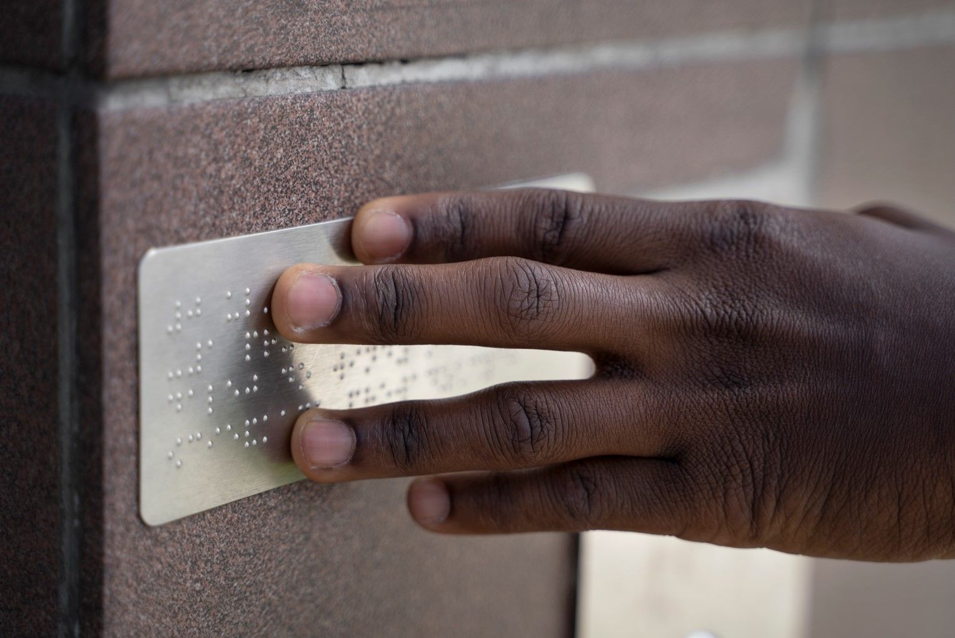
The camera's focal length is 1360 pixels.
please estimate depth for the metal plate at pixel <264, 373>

347 mm.

